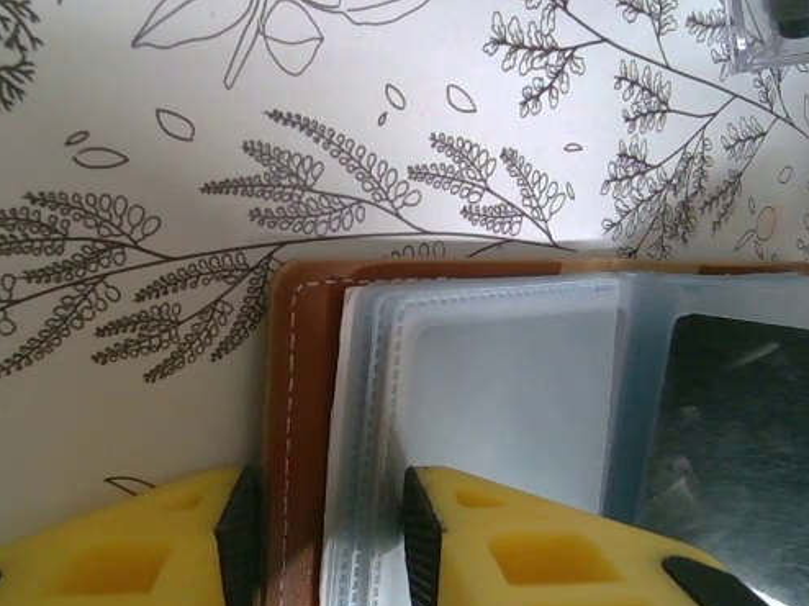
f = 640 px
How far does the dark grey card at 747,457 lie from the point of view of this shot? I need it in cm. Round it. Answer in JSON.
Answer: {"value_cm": 11}
